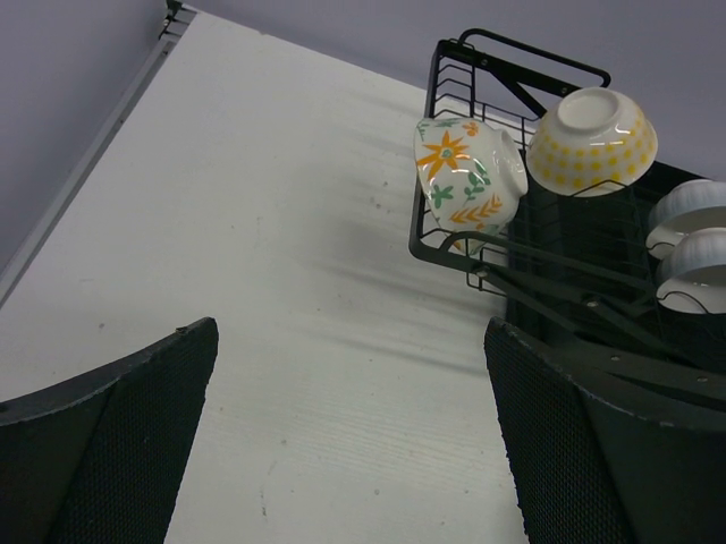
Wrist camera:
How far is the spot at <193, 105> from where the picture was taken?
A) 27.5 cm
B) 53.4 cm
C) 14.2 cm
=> B
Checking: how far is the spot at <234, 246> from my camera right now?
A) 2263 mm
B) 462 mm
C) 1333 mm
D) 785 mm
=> B
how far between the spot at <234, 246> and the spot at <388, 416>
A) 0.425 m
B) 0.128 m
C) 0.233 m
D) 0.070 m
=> C
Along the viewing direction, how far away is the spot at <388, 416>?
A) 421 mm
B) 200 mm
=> A
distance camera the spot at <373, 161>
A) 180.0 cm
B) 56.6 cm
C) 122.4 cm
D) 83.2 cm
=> B
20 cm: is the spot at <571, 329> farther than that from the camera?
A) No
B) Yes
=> B
